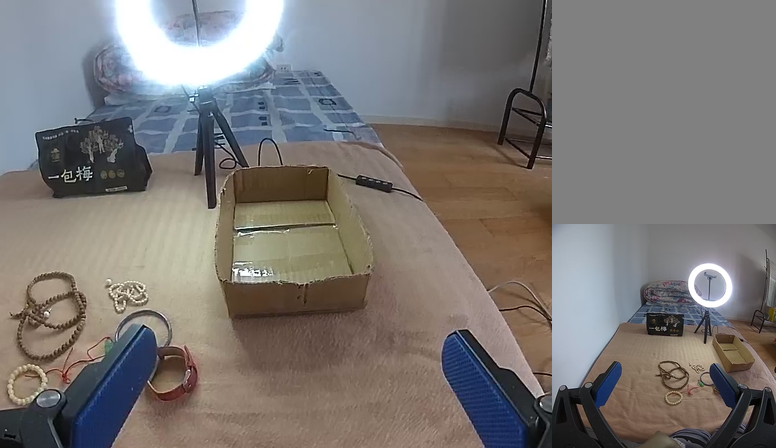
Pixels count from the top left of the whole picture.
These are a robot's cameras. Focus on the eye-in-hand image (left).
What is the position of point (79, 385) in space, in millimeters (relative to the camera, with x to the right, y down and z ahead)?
(-53, 42, 73)

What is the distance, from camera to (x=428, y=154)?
155.1 centimetres

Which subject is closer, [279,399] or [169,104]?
[279,399]

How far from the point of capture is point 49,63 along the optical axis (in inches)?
34.39

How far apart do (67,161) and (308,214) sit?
485mm

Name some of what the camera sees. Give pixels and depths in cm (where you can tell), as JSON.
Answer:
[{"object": "red-strap watch", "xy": [176, 376], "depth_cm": 32.2}, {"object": "cream bracelet", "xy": [27, 384]}, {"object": "cable", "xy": [378, 182]}, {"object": "bangle", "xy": [145, 319]}, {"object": "empty cardboard box", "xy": [294, 241], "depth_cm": 48.9}, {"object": "necklace", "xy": [52, 303]}]

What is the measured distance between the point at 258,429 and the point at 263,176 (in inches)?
15.19

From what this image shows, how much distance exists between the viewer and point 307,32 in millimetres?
1576

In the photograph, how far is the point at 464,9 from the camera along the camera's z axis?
145.5 cm

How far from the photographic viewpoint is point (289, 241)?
0.489 metres

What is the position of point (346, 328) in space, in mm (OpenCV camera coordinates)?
(78, 117, 369)

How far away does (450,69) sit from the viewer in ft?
5.502

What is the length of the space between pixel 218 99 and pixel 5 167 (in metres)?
0.772

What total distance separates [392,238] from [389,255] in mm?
43

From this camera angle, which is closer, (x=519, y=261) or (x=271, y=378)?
(x=271, y=378)

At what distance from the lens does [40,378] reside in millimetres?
301

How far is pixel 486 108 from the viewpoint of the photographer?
1.809 meters

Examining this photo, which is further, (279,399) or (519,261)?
(519,261)
